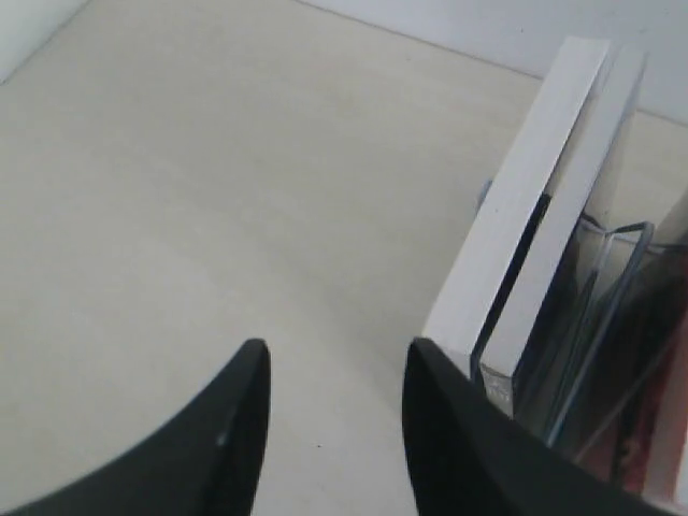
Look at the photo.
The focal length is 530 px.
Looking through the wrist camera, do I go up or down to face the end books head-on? To face the end books head-on, the arm should shift in its camera frame up.
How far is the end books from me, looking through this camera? The end books has a depth from the camera of 7.7 in.
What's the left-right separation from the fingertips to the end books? The lateral offset of the end books from the gripper fingertips is 2.9 in right.
